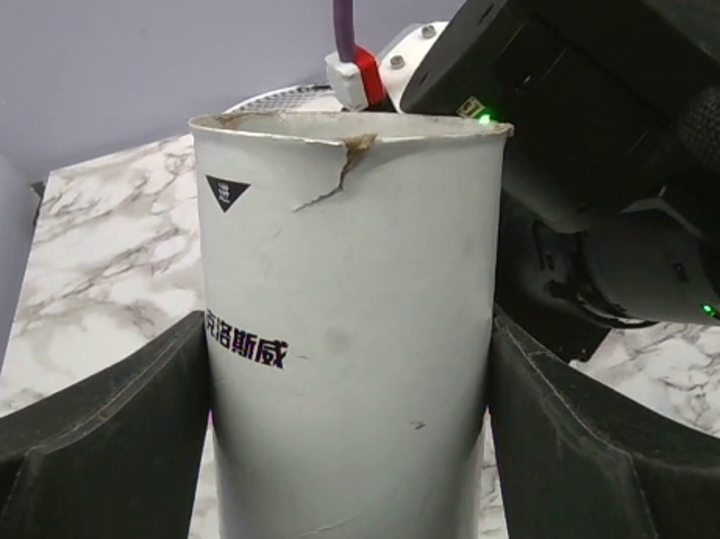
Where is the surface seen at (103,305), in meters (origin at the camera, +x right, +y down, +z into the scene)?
(-0.241, 0.034, 0.584)

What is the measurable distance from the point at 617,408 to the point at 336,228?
0.169 ft

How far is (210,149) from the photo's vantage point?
4.31 inches

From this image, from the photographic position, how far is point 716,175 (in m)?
0.144

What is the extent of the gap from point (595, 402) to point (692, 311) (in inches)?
3.94

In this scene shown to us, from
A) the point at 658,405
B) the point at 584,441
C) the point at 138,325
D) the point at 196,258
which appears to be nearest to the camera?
the point at 584,441

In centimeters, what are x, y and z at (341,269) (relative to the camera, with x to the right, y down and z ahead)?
(-0.3, 0.0, 10.5)

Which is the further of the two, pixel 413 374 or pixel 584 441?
pixel 413 374

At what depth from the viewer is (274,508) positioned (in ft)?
0.409

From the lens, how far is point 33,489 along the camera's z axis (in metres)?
0.068

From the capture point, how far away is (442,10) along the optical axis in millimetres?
691

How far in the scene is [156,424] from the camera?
0.104 meters

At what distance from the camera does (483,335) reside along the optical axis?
128mm

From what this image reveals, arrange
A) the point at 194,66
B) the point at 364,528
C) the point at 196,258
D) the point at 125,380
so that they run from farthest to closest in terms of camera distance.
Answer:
1. the point at 194,66
2. the point at 196,258
3. the point at 364,528
4. the point at 125,380

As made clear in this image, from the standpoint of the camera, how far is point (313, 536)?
0.123 m

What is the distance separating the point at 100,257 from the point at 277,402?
568mm

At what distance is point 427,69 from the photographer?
0.563ft

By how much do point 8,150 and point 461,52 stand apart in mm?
730

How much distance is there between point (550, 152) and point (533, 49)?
0.087 ft

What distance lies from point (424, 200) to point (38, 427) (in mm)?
67

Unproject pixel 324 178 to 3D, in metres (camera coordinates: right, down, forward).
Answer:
(-0.006, -0.015, 0.100)

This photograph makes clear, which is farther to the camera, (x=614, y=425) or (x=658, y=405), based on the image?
(x=658, y=405)

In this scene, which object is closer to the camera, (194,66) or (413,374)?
(413,374)
